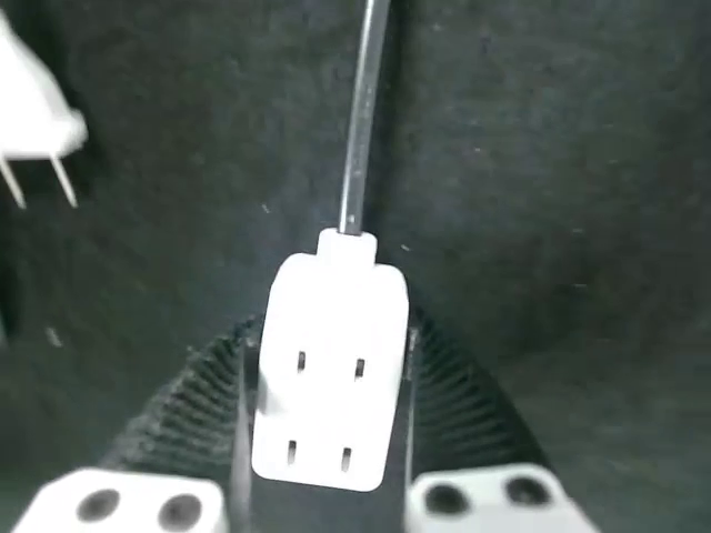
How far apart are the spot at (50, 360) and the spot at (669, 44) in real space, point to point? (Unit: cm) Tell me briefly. Close to 17.2 cm.
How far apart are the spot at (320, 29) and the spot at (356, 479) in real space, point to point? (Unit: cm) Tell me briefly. Close to 10.2 cm.
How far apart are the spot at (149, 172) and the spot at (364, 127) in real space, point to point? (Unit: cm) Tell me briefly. Close to 5.3 cm.
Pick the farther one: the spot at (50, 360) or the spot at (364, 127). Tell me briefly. The spot at (50, 360).
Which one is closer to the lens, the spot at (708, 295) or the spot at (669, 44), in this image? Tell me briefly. Going with the spot at (669, 44).
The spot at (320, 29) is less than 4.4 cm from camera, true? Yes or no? No
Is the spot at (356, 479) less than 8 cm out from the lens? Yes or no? No
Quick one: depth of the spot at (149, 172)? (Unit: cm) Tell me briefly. Looks like 12.0 cm.
